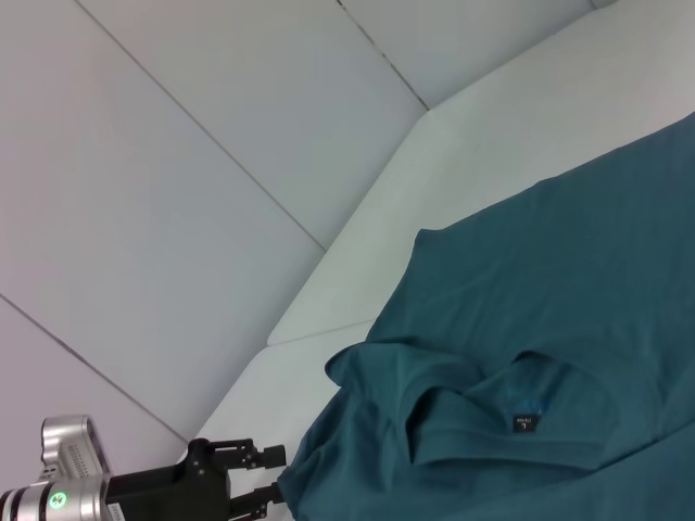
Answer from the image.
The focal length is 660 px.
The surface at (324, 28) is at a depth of 1.148 meters.
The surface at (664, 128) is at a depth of 0.591 meters.
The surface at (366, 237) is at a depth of 1.008 meters.
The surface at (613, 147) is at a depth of 0.642 meters.
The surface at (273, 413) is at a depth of 0.786 meters.
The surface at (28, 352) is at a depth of 0.869 meters.
